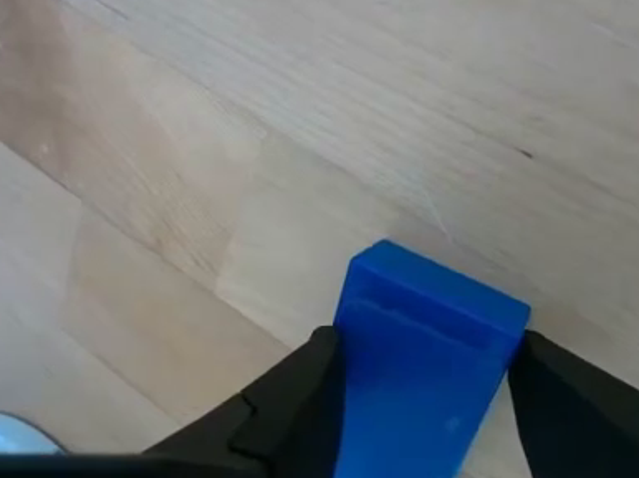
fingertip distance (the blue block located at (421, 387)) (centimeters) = 1.6
